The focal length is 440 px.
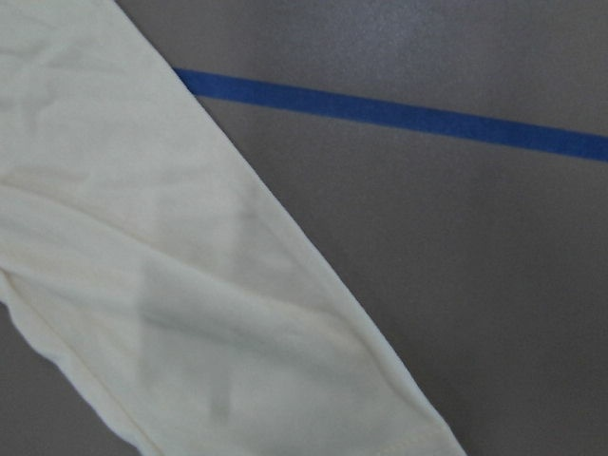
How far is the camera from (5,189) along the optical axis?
179 mm

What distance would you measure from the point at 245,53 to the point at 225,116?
27mm

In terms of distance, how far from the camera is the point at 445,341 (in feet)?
0.566

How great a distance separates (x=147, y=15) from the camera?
0.181 m

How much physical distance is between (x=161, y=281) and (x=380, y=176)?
0.317 feet

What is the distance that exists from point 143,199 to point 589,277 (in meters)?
0.179

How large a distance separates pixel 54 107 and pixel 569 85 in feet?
0.684

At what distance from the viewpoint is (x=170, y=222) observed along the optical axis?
0.177m

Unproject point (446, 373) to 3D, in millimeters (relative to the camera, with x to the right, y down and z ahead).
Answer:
(55, 58, 172)

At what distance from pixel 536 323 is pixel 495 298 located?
0.72 inches

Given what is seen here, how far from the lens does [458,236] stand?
17.3cm

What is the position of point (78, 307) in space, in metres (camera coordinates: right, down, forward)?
(-0.090, 0.032, 0.175)

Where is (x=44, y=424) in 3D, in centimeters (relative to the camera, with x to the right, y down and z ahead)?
(-10.6, 8.0, 17.7)

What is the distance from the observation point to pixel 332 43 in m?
0.177

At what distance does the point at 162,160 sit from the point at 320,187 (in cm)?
6.5

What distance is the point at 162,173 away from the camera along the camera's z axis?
178mm

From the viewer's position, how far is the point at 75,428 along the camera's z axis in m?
0.176

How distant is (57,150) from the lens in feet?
0.590
